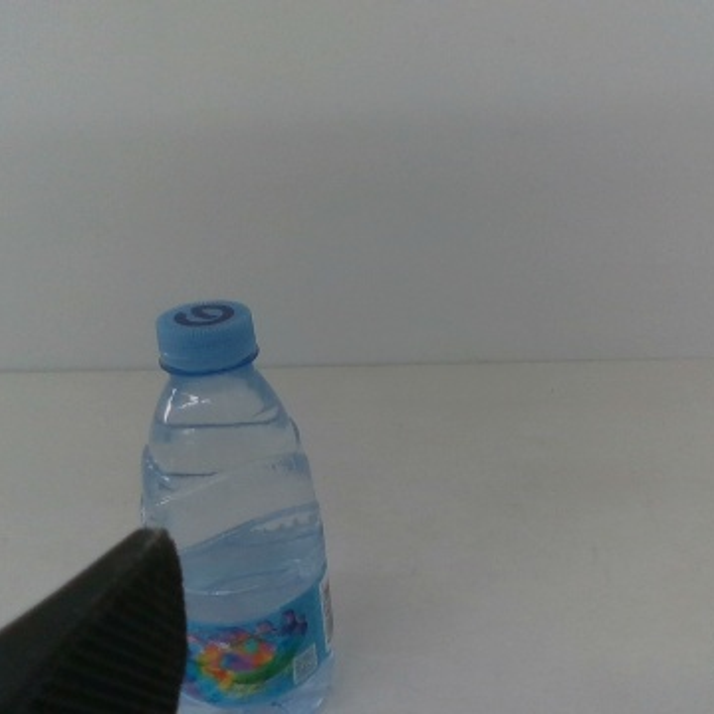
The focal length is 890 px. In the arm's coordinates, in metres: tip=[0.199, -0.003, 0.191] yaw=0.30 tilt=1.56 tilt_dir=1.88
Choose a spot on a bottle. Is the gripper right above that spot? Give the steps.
Bottle: pixel (231, 520)
Spot straight below the gripper: below the picture
Error right in the picture ≈ -0.074 m
Error up in the picture ≈ 0.168 m
Picture right, in the arm's axes = (cos(yaw), sin(yaw)) = (cos(0.30), sin(0.30)) = (0.955, 0.296)
Picture up, in the arm's axes = (-sin(yaw), cos(yaw)) = (-0.296, 0.955)
Move = error right * picture right + error up * picture up = -0.074 * (0.955, 0.296) + 0.168 * (-0.296, 0.955) = (-0.120, 0.139) m
Target = tip + move = (0.199, -0.003) + (-0.120, 0.139) = (0.079, 0.136) m
Distance to move = sqrt((-0.120)^2 + 0.139^2) = 0.184 m
Lined up (within 0.02 m)? 0.184 >= 0.02, so no
